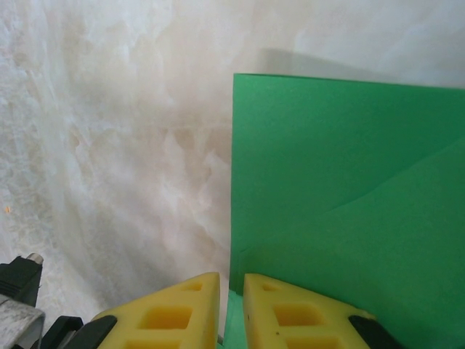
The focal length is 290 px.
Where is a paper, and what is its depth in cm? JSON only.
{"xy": [349, 182], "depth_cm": 6.2}
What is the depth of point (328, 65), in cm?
6.3
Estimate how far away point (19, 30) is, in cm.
18.0
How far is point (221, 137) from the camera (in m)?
0.088
